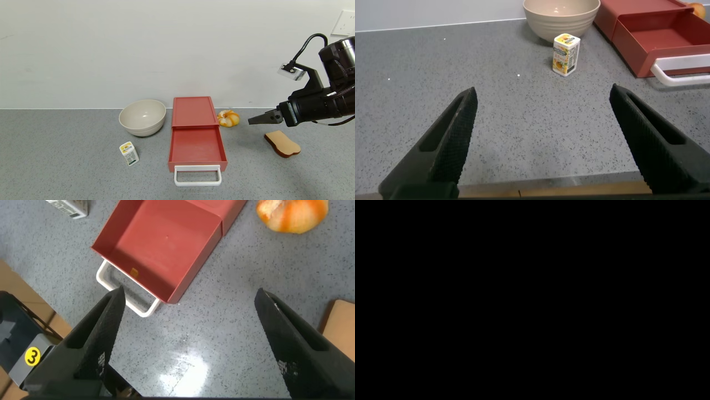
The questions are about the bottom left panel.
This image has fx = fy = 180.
The surface at column 58, row 339 lies at roughly 500mm from the camera.
The open tray at pixel column 161, row 250 lies at roughly 381mm from the camera.
The surface at column 51, row 374 lies at roughly 67mm from the camera.
The surface at column 319, row 208 lies at roughly 273mm from the camera.
The surface at column 261, row 266 lies at roughly 327mm from the camera.
The surface at column 288, row 252 lies at roughly 317mm from the camera.
The distance from the camera to the surface at column 199, row 232 comes out to 354mm.
